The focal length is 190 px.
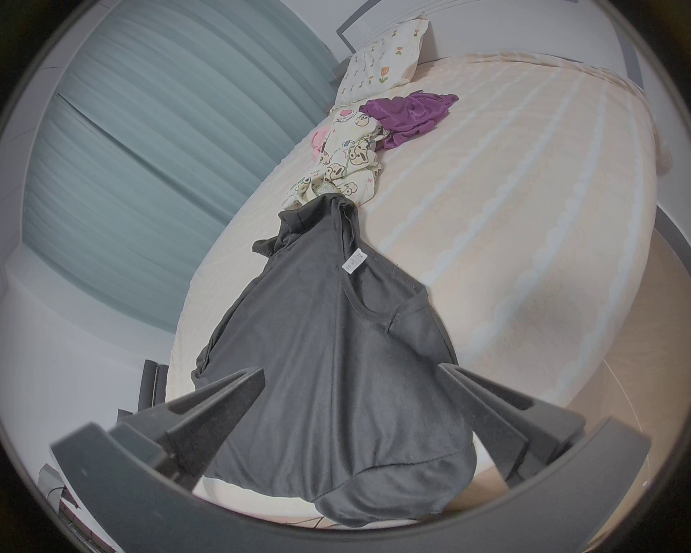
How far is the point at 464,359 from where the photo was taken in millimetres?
130

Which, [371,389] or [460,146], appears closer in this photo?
[371,389]

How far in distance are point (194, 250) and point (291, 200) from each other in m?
1.690

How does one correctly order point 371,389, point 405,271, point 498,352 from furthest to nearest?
point 405,271 → point 371,389 → point 498,352

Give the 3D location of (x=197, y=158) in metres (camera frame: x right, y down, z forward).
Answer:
(-1.118, -0.893, 1.031)

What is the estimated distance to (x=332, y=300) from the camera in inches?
9.42

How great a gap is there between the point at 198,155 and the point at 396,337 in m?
1.730

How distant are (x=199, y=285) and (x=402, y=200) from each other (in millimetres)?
1138

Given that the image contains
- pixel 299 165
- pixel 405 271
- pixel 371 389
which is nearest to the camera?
pixel 371 389

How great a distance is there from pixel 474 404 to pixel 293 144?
1.708 meters

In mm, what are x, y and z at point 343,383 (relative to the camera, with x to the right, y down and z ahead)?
(-1, 109, 175)

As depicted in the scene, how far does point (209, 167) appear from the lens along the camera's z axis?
1.114m

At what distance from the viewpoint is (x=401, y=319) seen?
0.169m

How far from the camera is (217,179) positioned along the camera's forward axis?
1.198 metres

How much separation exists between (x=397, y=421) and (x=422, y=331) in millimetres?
81

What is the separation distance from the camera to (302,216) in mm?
325

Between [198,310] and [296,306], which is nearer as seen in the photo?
[296,306]

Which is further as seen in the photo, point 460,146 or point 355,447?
point 460,146

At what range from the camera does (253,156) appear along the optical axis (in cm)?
121.2

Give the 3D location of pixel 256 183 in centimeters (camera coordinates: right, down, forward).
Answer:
(-72.4, -76.7, 134.9)

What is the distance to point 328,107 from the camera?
1167 millimetres

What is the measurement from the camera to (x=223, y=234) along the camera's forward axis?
1091 mm

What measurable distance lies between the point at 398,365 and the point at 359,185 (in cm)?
27.1
